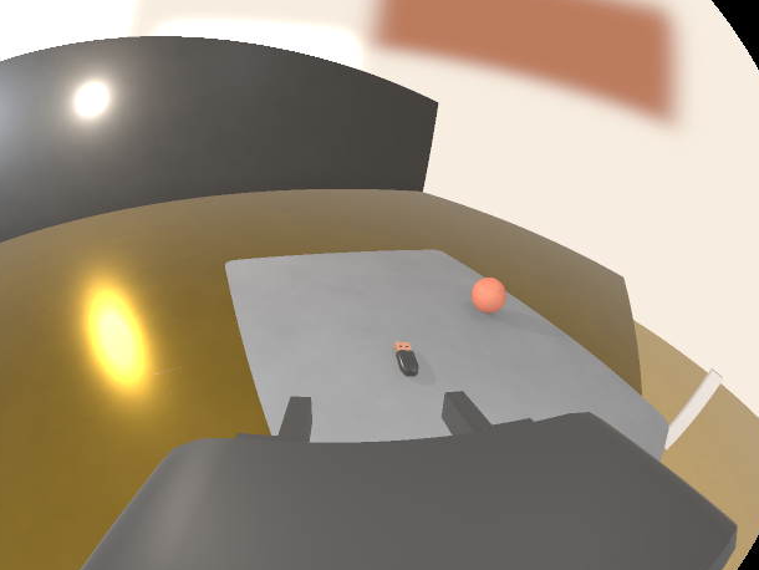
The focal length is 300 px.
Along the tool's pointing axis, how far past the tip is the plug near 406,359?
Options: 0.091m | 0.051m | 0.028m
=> 0.091m
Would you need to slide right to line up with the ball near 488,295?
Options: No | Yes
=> Yes
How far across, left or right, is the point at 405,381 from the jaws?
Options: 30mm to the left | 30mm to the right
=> 30mm to the right
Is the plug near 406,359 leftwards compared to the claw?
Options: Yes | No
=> No
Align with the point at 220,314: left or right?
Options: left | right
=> left
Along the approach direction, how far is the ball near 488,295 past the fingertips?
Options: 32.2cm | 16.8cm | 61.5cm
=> 16.8cm
